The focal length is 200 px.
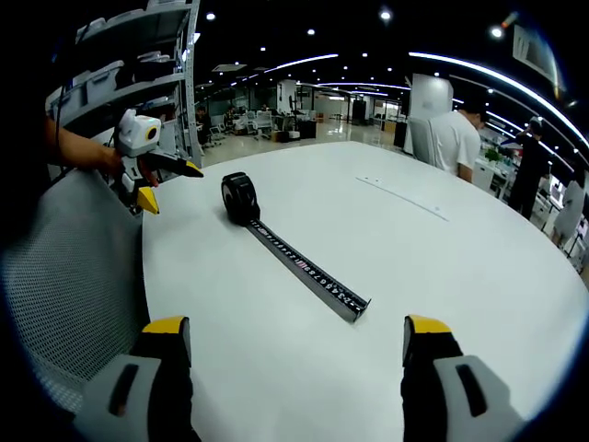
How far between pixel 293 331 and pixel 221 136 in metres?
5.578

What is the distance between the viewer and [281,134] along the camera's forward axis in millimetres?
4214

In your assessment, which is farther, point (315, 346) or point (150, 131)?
point (150, 131)

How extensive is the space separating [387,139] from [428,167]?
14.694 feet

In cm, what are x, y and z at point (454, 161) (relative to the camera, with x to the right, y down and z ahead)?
(85.9, -36.5, 76.8)

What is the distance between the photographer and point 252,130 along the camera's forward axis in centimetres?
479.8

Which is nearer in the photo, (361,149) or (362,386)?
(362,386)

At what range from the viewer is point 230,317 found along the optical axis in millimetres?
197

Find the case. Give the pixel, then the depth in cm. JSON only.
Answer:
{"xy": [241, 196], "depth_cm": 32.4}

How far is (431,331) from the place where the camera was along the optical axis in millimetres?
64

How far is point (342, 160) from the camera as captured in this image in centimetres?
70.6

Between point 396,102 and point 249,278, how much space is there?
6449 mm

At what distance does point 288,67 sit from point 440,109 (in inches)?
172.72

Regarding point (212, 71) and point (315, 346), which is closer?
point (315, 346)

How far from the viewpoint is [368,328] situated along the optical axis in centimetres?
18.6

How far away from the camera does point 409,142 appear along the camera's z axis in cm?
383.4

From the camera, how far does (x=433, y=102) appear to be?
124.76 inches

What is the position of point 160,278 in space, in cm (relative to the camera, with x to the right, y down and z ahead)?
(-20.6, 7.6, 23.2)
